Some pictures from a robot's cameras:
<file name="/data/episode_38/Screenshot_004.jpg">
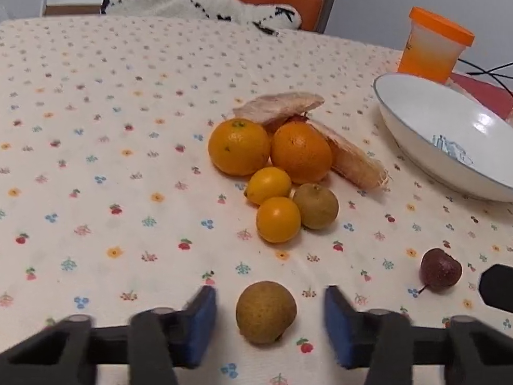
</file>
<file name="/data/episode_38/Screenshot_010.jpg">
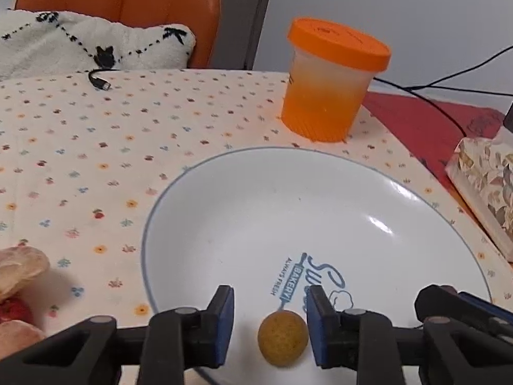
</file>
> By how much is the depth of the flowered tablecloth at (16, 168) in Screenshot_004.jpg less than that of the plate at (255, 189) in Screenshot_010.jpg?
5.6 centimetres.
